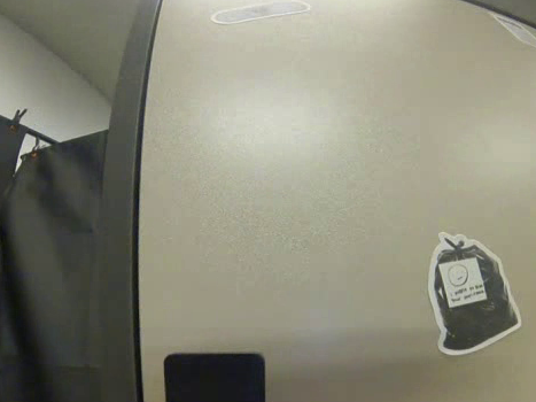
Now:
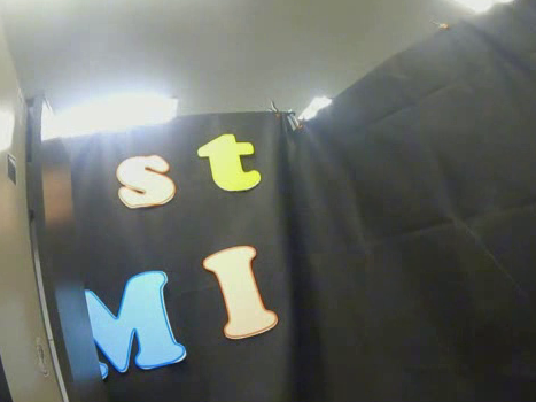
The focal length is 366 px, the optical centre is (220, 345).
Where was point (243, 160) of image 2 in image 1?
hidden
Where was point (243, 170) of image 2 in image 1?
hidden
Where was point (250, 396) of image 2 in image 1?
out of view
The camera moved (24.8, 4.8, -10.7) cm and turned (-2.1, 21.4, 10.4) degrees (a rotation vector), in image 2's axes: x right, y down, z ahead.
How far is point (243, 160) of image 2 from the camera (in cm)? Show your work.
In image 1: hidden, so can't triangulate
Depth: about 110.8 cm
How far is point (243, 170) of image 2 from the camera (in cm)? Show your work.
In image 1: hidden, so can't triangulate
Depth: about 110.4 cm
